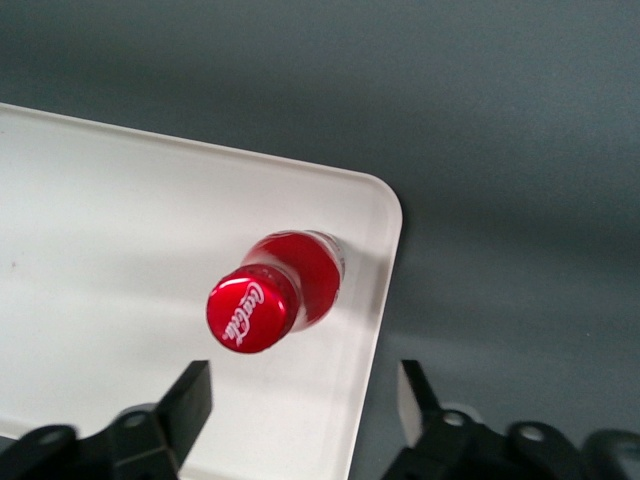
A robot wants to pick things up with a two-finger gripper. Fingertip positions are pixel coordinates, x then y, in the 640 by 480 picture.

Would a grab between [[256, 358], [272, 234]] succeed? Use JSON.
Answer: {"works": true}

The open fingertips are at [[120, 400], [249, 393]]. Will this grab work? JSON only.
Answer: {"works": false, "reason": "misses"}

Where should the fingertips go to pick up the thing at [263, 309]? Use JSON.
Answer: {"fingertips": [[228, 246], [306, 347]]}

